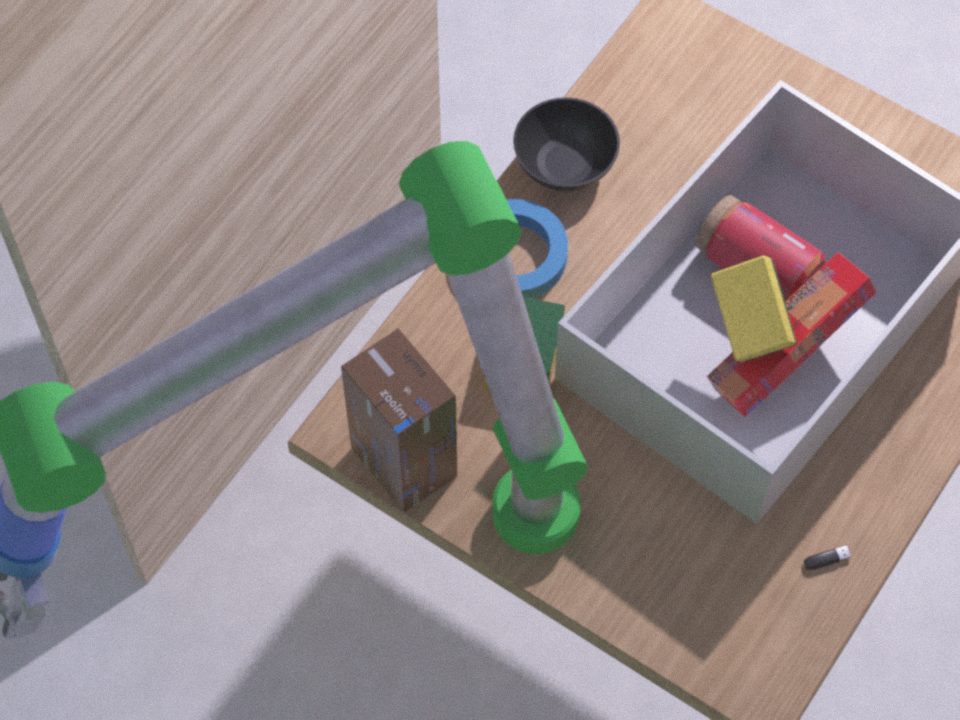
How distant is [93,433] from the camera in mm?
1481

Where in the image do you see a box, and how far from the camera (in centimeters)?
(810, 330), 205.0 centimeters

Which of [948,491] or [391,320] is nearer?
[391,320]

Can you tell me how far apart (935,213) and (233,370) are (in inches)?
36.86

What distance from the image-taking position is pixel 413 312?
215.5 centimetres

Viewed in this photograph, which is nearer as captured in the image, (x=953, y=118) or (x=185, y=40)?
(x=185, y=40)

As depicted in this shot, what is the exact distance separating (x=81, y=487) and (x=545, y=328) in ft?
2.339

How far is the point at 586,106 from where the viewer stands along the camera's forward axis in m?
2.232

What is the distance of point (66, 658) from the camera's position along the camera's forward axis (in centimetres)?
285.5

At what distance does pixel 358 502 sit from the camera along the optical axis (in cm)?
296.8

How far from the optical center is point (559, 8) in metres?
3.390

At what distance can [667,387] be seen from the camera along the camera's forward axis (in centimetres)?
211.1

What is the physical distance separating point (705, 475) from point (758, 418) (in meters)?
0.098

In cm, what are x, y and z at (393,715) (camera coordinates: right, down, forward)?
(-12.0, 49.3, 281.7)

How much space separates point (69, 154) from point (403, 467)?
0.482m

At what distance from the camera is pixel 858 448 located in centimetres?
208.2

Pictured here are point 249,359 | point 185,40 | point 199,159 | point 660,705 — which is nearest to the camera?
point 249,359

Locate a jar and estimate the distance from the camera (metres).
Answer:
[756,238], 2.112 metres

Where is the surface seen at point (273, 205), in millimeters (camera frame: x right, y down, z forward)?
(-264, -197, 2593)
